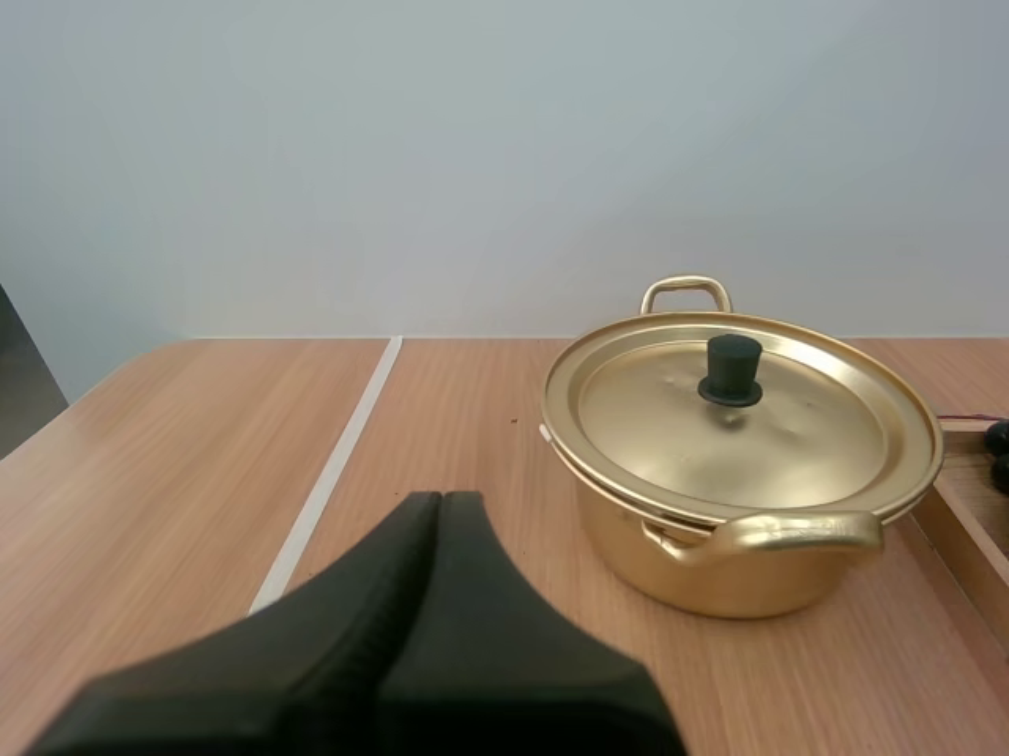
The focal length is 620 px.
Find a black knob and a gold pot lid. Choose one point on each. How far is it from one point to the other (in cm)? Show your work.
Black knob: at (733, 355), depth ≈ 26.2 cm
Gold pot lid: at (647, 410), depth ≈ 27.6 cm
Gap across the image ≈ 4.2 cm
Depth gap = 27.6 − 26.2 = 1.4 cm
Total distance = √(gap across the image² + depth gap²) = √(4.2² + 1.4²) = 4.4 cm
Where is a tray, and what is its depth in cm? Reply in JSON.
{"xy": [962, 518], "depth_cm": 27.5}
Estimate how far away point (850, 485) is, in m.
0.23
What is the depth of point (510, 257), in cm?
46.7
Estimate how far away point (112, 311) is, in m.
0.52
